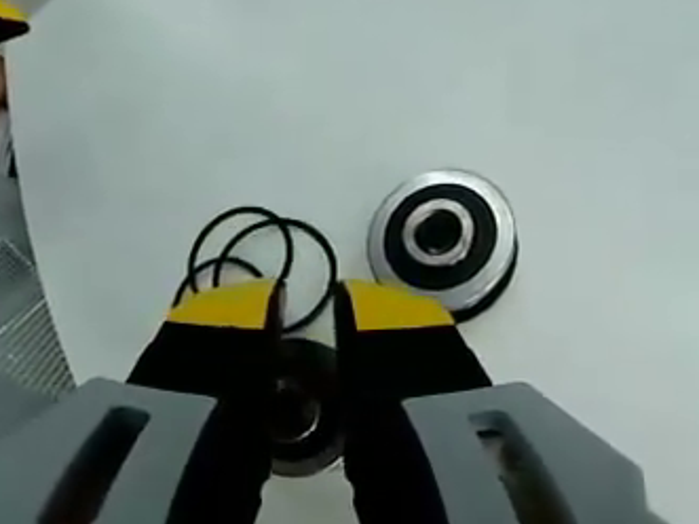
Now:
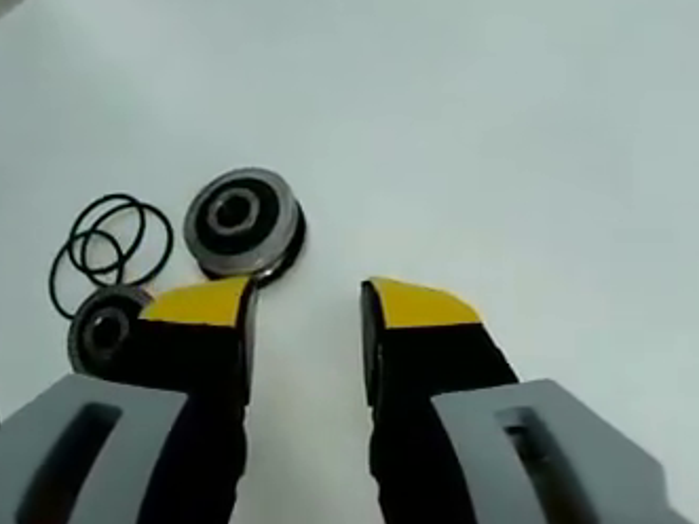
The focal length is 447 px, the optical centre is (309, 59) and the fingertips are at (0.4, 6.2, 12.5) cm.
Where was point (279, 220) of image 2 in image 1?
[497, 246]
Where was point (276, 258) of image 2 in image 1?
[486, 289]
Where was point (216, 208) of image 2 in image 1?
[413, 226]
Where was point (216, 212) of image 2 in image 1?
[414, 232]
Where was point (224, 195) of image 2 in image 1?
[423, 208]
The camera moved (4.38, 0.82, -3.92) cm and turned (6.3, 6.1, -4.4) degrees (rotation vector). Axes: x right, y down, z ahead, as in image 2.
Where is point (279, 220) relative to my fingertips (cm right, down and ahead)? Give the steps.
Same point in image 1: (497, 246)
Lens distortion: too large to triangulate
Depth by eye ≈ 14.1 cm
Right of the camera ≈ -1.0 cm
Down from the camera ≈ 5.3 cm
Offset = (right, down, depth) - fingertips = (-1.0, 5.3, 14.1) - (0.4, 6.2, 12.5) = (-1.4, -0.9, 1.6) cm
Would closing now pinch that exact spot? no
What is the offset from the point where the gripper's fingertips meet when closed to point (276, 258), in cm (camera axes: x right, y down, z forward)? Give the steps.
Same point in image 1: (486, 289)
Lens distortion: too large to triangulate
Depth by eye ≈ 13.3 cm
Right of the camera ≈ -1.1 cm
Down from the camera ≈ 6.4 cm
Offset = (right, down, depth) - fingertips = (-1.1, 6.4, 13.3) - (0.4, 6.2, 12.5) = (-1.5, 0.2, 0.8) cm
Would closing now pinch that exact spot? maybe
